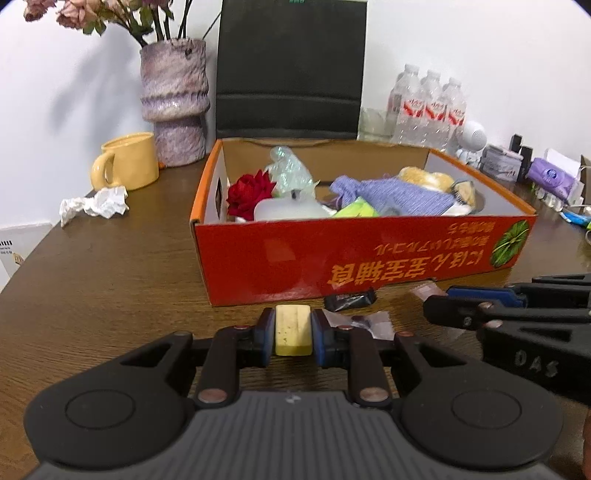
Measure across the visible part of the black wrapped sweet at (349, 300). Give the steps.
Physical size ≈ 4.0 cm
Opposite edges: (324, 304), (376, 297)
Size in the image = √((376 - 324)² + (304 - 297)²) = 52 px
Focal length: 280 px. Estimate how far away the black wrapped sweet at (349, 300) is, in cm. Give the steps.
Depth = focal length · physical size / size in the image = 280 · 4.0 / 52 = 21.5 cm
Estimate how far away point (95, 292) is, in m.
0.197
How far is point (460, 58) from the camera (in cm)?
47.7
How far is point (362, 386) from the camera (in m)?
0.063
